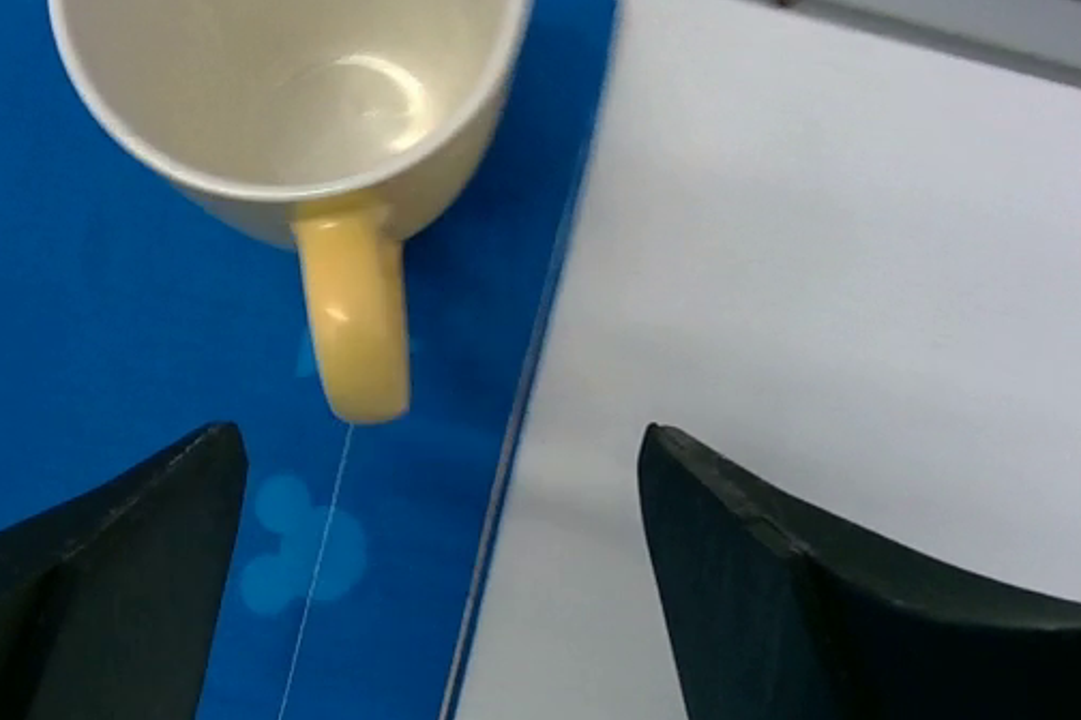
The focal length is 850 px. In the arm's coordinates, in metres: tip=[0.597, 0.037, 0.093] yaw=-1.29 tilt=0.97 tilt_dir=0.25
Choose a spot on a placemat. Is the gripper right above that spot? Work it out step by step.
Placemat: at (11, 316)
Going straight down, the gripper lands at: (431, 434)
Gap right in the picture ≈ -0.115 m
Gap up in the picture ≈ 0.032 m
Picture right, in the arm's axes = (cos(yaw), sin(yaw)) = (cos(-1.29), sin(-1.29)) = (0.277, -0.961)
Picture up, in the arm's axes = (-sin(yaw), cos(yaw)) = (0.961, 0.277)
Move = gap right * picture right + gap up * picture up = -0.115 * (0.277, -0.961) + 0.032 * (0.961, 0.277) = (-0.001, 0.119) m
Goal = tip + move = (0.597, 0.037) + (-0.001, 0.119) = (0.596, 0.156) m
Length of the move = sqrt((-0.001)^2 + 0.119^2) = 0.119 m
Lined up (within 0.02 m)? 0.119 >= 0.02, so no
